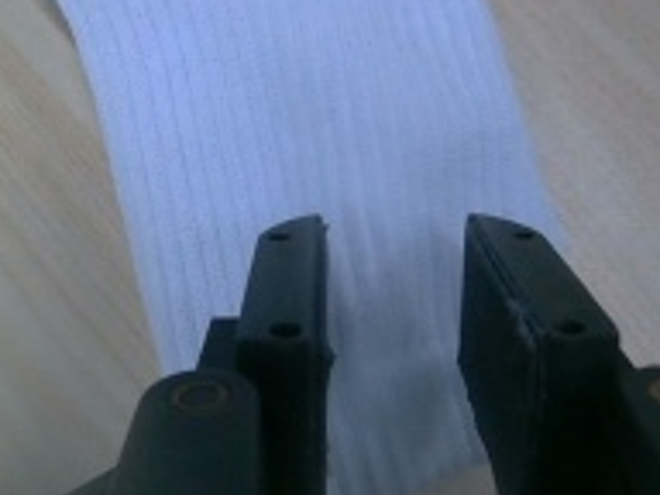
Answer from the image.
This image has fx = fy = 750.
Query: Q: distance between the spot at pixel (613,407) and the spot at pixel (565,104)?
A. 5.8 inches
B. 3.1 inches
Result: B
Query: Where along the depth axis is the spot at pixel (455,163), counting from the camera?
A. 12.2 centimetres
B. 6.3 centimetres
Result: A
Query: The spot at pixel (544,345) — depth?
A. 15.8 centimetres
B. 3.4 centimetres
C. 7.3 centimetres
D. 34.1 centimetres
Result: C
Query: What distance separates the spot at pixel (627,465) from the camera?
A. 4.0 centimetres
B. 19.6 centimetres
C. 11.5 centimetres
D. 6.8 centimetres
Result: D
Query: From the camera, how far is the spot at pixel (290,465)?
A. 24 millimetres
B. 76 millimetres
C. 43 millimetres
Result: B
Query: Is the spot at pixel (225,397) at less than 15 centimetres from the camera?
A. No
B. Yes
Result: B
